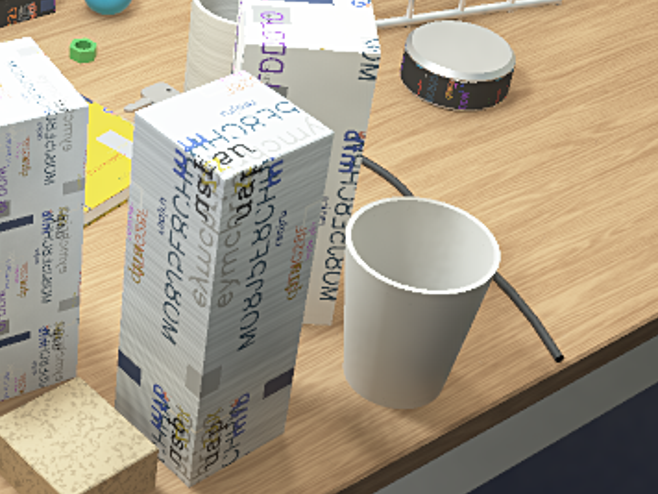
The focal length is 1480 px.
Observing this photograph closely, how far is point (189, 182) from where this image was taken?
2.275 ft

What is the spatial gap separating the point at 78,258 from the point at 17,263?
0.121 ft

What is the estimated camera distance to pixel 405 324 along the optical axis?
818 mm

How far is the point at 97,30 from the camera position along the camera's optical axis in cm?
115.7

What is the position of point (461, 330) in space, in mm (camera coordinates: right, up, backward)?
(73, -46, -836)

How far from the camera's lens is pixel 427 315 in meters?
0.812

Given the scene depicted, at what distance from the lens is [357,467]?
829 millimetres

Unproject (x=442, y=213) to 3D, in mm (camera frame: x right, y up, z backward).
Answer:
(66, 19, -866)

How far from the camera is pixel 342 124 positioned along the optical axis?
82.6 centimetres

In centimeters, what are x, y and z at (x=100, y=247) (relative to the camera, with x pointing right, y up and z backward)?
(-14.7, 0.0, -94.8)

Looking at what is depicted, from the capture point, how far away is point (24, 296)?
0.790 m

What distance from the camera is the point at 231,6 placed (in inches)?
42.99

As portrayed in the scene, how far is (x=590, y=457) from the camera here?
2.146ft
